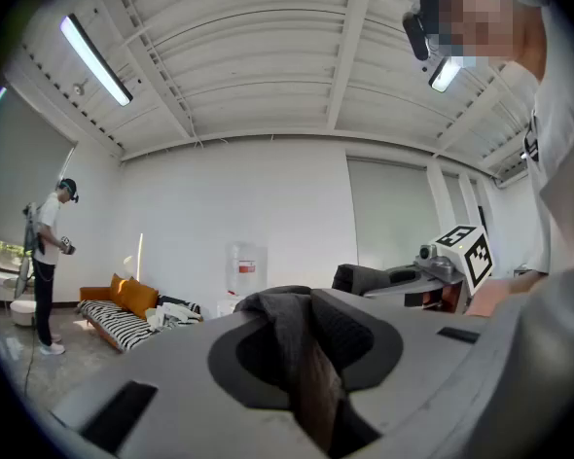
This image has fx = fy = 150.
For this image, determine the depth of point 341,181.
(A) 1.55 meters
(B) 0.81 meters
A
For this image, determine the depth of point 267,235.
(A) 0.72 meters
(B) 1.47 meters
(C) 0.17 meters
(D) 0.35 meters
B
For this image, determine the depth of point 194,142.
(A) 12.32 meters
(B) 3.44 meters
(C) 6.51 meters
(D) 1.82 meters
D
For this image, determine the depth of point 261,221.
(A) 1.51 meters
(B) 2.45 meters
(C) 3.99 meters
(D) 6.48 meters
A
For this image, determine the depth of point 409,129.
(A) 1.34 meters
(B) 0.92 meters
A
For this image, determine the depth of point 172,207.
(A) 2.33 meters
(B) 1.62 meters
B
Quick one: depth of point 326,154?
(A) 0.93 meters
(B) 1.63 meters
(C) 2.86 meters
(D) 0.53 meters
B
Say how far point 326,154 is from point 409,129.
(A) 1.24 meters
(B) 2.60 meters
A
